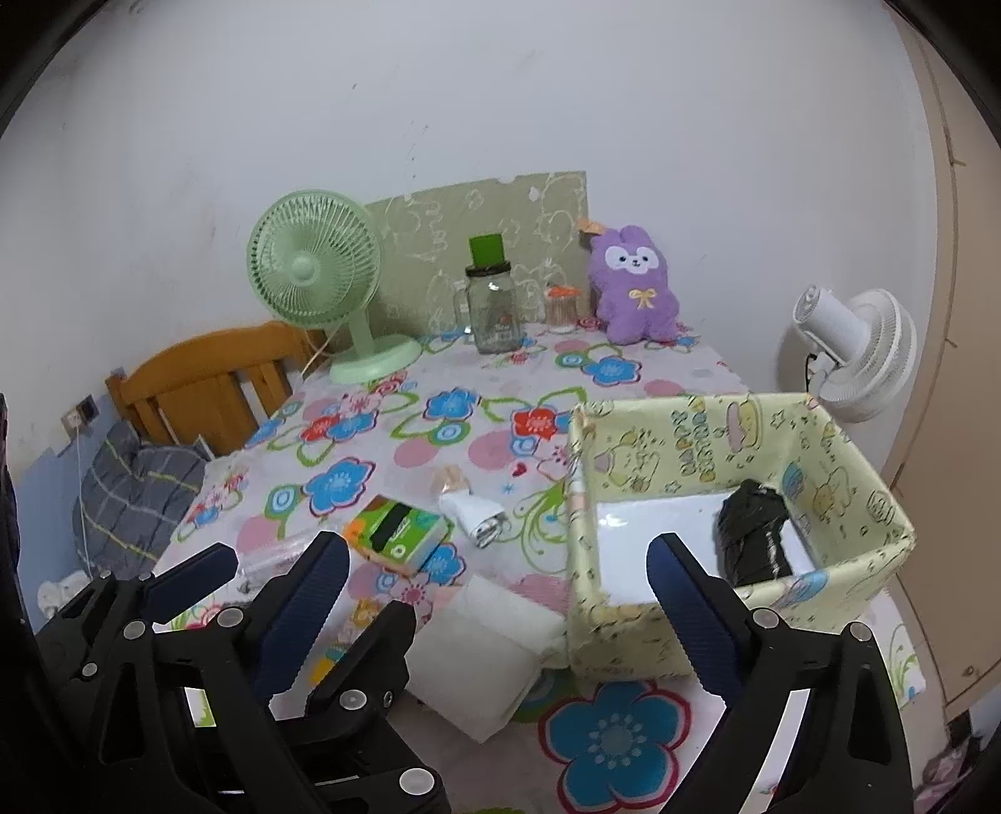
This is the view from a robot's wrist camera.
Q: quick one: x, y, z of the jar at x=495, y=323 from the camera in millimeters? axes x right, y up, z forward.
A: [-4, 163, 581]
